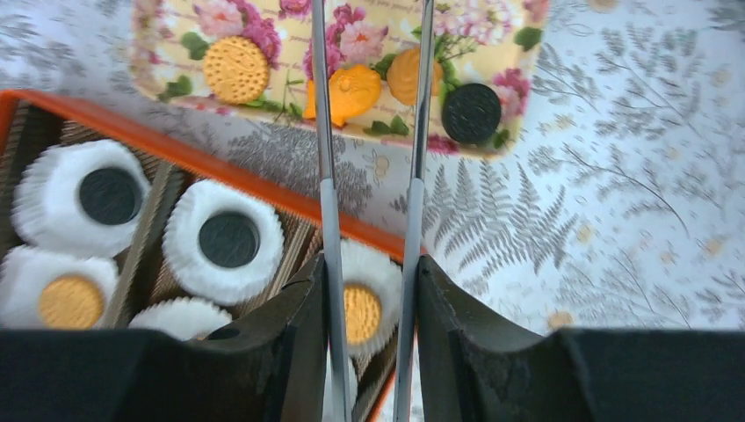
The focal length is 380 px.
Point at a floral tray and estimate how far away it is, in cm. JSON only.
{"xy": [488, 30], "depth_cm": 29.0}
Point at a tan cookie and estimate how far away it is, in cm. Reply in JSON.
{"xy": [234, 66], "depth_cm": 28.0}
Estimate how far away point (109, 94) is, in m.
0.29
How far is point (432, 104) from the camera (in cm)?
29.4
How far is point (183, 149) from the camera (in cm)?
27.9
